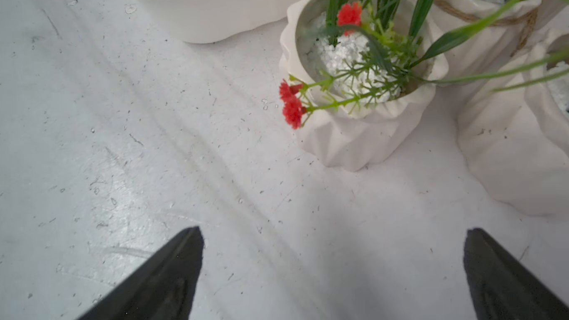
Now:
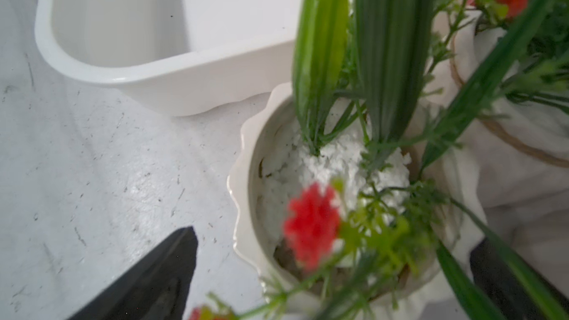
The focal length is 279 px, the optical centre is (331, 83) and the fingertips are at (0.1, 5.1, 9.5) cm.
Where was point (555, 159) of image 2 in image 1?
[484, 20]
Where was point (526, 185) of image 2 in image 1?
[468, 51]
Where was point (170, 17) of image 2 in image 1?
out of view
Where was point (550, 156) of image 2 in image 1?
[480, 18]
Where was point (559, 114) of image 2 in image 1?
out of view
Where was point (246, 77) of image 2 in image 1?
[257, 2]
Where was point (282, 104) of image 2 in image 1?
out of view
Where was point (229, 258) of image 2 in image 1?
[262, 139]
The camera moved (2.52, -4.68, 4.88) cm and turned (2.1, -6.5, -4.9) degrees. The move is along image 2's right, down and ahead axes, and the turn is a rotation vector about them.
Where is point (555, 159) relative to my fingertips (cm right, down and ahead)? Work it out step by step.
In image 1: (484, 20)
Lens distortion: small, but non-square pixels can throw off triangulation
Depth ≈ 10.7 cm
Right of the camera ≈ 8.6 cm
Down from the camera ≈ 2.7 cm
From the fingertips = (right, down, depth) − fingertips = (8.6, 2.7, 10.7) − (0.1, 5.1, 9.5) = (8.5, -2.4, 1.2) cm
Is that point where the fingertips would close? no
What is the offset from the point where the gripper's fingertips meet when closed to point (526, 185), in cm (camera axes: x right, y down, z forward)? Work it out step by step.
In image 1: (468, 51)
Lens distortion: small
Without the rotation = (468, 51) rotated by (-2.1, 6.5, 4.9) degrees = (511, 74)
Parallax in y = 74 − 185 = -111 px
Pixels from centre = 74 − 83 = -9 px
Depth = (focal length × move down − pixels from centre × move ahead) / parallax = (279 × (-4.68) − (-9) × 4.88) / (-111) = (-1305.72 − (-43.92)) / (-111) = -1261.8 / (-111) = 11.4 cm
Right of the camera ≈ 8.0 cm
Down from the camera ≈ 3.9 cm
From the fingertips = (right, down, depth) − fingertips = (8.0, 3.9, 11.4) − (0.1, 5.1, 9.5) = (7.9, -1.2, 1.9) cm
Is that point where the fingertips would close? no
